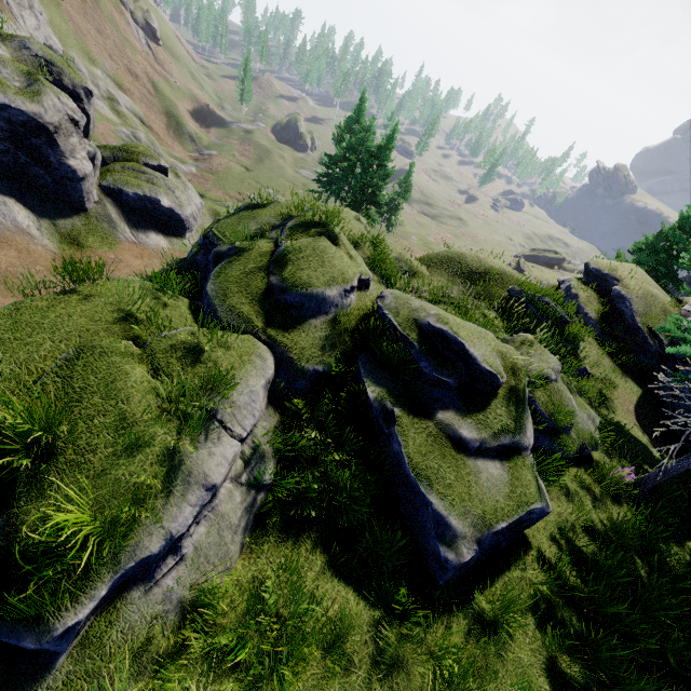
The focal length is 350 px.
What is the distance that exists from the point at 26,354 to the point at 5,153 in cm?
1334

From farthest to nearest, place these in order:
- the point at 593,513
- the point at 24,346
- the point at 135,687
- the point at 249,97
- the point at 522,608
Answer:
the point at 249,97, the point at 593,513, the point at 522,608, the point at 24,346, the point at 135,687

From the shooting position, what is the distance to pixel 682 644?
20.6 ft

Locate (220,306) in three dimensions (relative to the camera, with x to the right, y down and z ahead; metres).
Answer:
(-2.72, -0.86, 7.54)

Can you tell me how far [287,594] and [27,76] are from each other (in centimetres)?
1859

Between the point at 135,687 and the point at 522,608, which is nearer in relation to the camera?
the point at 135,687

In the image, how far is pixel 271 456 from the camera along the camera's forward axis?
701 cm

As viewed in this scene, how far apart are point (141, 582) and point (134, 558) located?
58cm

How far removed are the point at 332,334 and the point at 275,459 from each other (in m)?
3.20

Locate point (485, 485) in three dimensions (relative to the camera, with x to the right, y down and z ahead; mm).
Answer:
(2689, 2689, 6645)

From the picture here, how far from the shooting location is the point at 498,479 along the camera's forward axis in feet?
22.4

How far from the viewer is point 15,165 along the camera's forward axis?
43.1 ft

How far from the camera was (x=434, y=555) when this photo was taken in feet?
19.9

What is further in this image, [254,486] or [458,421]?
[458,421]

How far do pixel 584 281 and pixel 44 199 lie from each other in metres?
27.3

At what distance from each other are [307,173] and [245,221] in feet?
230

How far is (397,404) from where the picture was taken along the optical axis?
24.5 feet

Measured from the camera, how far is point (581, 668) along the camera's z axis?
18.2ft

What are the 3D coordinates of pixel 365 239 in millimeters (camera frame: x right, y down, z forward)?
(734, -3908, 12695)

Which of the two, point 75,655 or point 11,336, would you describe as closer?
point 75,655

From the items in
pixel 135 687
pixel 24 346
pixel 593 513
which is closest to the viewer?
pixel 135 687

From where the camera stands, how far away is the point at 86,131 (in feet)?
50.7

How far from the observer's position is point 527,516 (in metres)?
6.95
